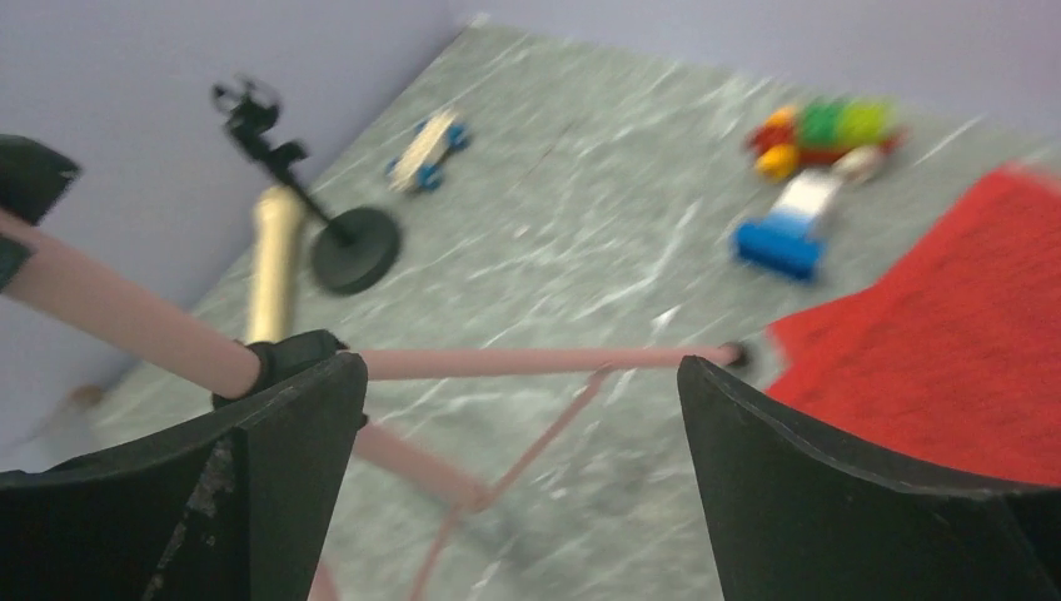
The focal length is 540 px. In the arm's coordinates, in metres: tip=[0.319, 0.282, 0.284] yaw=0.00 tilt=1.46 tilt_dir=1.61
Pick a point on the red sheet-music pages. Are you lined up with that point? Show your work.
Red sheet-music pages: pixel (951, 326)
Where the gripper would land if lowered straight down: (668, 537)
Error right in the image ≈ 0.211 m
Error up in the image ≈ 0.125 m
Image right, in the arm's axes = (cos(yaw), sin(yaw)) = (cos(0.00), sin(0.00)) = (1.000, 0.000)
Image up, in the arm's axes = (-sin(yaw), cos(yaw)) = (0.000, 1.000)
Move = error right · image right + error up · image up = 0.211 · (1.000, 0.000) + 0.125 · (0.000, 1.000) = (0.211, 0.125) m
Goal = tip + move = (0.319, 0.282) + (0.211, 0.125) = (0.530, 0.407) m
Length of the move = √(0.211² + 0.125²) = 0.245 m
Lined up (within 0.02 m)? 0.245 ≥ 0.02, so no
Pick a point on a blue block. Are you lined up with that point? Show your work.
Blue block: pixel (782, 238)
Where the gripper would land if lowered straight down: (668, 537)
Error right in the image ≈ 0.116 m
Error up in the image ≈ 0.202 m
Image right, in the arm's axes = (cos(yaw), sin(yaw)) = (cos(0.00), sin(0.00)) = (1.000, 0.000)
Image up, in the arm's axes = (-sin(yaw), cos(yaw)) = (0.000, 1.000)
Move = error right · image right + error up · image up = 0.116 · (1.000, 0.000) + 0.202 · (0.000, 1.000) = (0.116, 0.202) m
Goal = tip + move = (0.319, 0.282) + (0.116, 0.202) = (0.435, 0.484) m
Length of the move = √(0.116² + 0.202²) = 0.233 m
Lined up (within 0.02 m)? 0.233 ≥ 0.02, so no
